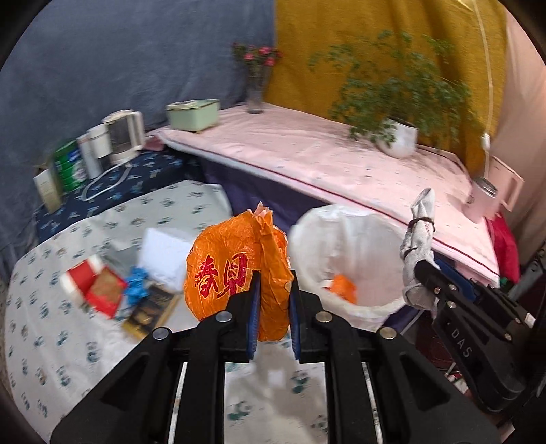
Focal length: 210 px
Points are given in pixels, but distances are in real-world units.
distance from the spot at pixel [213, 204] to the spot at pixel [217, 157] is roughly 0.20 m
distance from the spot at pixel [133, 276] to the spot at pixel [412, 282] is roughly 0.36 m
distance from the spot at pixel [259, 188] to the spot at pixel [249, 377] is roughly 0.65 m
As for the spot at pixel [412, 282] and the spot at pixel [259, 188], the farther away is the spot at pixel [259, 188].
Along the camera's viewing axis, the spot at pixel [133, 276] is 0.26 m out.
